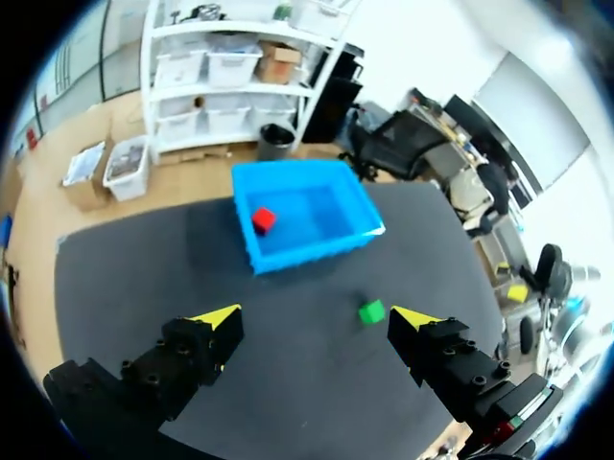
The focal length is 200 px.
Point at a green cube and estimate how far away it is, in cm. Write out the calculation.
Location: (371, 313)
Edge pixels: (360, 319), (384, 307)
Size in pixels = sqrt((384 - 360)^2 + (319 - 307)^2) = 27 px
Actual size ≈ 4.3 cm
Distance from the camera = focal length * actual size / size in pixels = 200 * 4.3 / 27 = 31.9 cm
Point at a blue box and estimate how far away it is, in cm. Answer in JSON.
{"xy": [327, 215], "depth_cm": 39.8}
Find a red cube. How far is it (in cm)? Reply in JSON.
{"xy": [263, 219], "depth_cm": 30.6}
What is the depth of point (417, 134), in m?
1.014
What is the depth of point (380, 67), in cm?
141.5
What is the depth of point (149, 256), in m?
0.233
